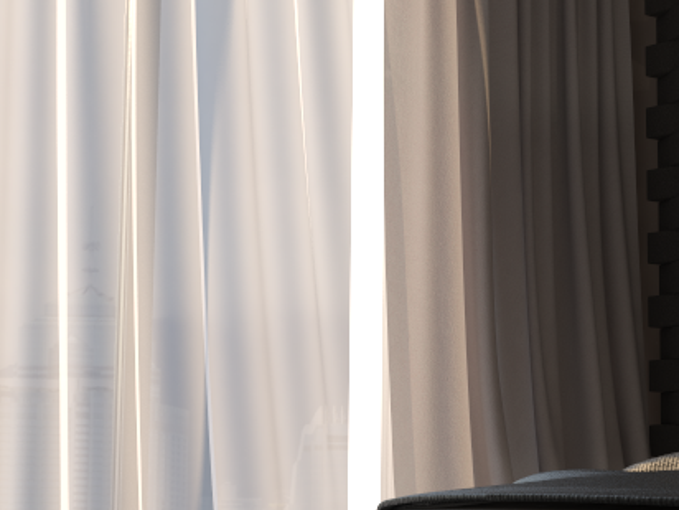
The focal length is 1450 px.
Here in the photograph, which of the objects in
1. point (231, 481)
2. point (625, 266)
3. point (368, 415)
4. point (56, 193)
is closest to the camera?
point (56, 193)

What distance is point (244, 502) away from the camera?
368 centimetres

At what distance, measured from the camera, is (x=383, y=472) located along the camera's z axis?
3.94 meters

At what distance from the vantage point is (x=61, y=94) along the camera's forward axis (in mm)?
3410

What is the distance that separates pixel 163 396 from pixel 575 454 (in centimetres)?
133

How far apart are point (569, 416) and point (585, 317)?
303 millimetres

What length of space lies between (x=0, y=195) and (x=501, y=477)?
1527 mm

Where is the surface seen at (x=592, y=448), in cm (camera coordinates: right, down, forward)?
(74, 57, 419)

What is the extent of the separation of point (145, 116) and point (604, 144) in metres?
1.57

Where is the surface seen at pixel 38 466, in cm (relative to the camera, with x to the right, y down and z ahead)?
(-65, 47, 332)

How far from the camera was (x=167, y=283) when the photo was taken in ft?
11.8

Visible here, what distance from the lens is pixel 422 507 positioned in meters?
2.05

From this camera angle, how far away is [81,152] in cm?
352

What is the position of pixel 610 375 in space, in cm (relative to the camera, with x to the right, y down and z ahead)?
(82, 37, 435)

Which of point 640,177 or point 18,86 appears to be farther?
point 640,177

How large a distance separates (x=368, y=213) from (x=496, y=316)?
50cm

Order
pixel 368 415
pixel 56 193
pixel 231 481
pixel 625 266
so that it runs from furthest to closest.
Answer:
pixel 625 266 > pixel 368 415 > pixel 231 481 > pixel 56 193

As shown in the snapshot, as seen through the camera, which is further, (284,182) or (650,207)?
(650,207)

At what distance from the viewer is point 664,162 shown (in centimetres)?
446

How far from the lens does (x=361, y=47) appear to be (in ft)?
13.3

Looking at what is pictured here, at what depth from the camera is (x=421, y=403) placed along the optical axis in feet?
13.1

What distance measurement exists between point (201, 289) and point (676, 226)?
5.13ft

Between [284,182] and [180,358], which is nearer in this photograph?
[180,358]
